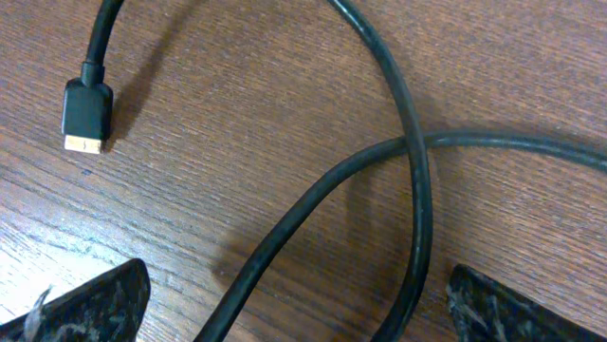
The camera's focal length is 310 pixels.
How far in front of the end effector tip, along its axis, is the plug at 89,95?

4.8 centimeters along the approach axis.

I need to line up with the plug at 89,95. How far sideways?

About 8.3 centimeters to the left.

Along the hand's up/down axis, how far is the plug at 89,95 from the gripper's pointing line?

About 4.8 centimeters up.

